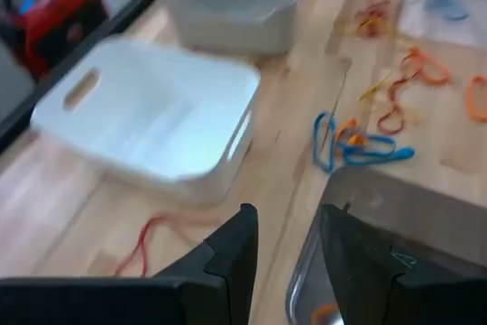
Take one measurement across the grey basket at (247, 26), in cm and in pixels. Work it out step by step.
Actual span ≈ 16.9 cm
Opposite edges: (176, 27), (293, 27)
Span in the image = 293 - 176 = 117 px
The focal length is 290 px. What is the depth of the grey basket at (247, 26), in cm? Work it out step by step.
Distance from the camera = focal length · actual span / span in the image = 290 · 16.9 / 117 = 41.9 cm
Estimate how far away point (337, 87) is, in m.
0.399
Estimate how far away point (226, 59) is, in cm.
43.4
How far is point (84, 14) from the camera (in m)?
1.477
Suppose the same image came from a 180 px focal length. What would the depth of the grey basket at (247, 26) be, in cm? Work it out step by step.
Distance from the camera = focal length · actual span / span in the image = 180 · 16.9 / 117 = 26.0 cm
